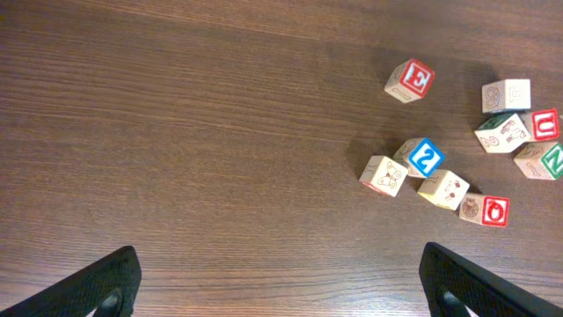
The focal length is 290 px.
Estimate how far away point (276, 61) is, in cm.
29.4
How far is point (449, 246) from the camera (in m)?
0.320
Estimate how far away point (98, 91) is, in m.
0.271
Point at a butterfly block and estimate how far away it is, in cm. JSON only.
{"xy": [383, 175], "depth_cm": 27.6}
